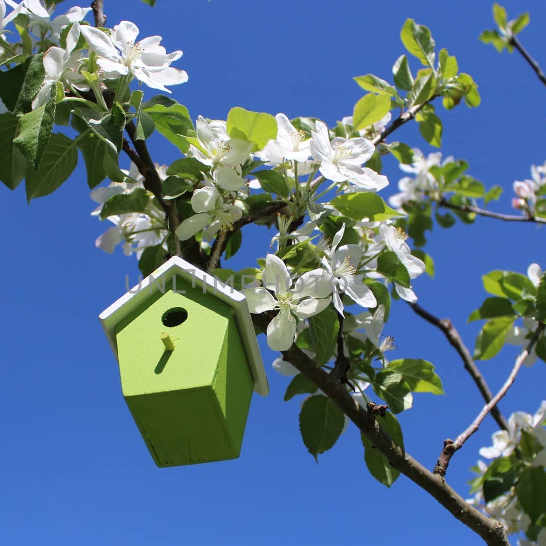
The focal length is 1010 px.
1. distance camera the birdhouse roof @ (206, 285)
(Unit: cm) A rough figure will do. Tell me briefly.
Measured from the camera, the birdhouse roof @ (206, 285) is 44 centimetres away.
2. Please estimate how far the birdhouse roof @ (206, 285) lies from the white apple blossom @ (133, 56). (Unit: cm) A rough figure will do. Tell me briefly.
The Euclidean distance from the birdhouse roof @ (206, 285) to the white apple blossom @ (133, 56) measures 11 centimetres.
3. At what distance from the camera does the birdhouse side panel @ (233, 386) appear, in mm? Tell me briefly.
From the viewpoint of this photo, the birdhouse side panel @ (233, 386) is 439 millimetres away.
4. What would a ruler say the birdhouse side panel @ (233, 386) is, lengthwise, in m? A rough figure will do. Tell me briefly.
A ruler laid along the birdhouse side panel @ (233, 386) would read about 0.06 metres.
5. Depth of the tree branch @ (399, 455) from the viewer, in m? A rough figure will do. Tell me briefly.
The distance between the lens and the tree branch @ (399, 455) is 0.47 metres.
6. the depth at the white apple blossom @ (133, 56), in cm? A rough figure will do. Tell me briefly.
The camera sees the white apple blossom @ (133, 56) at a depth of 46 centimetres.
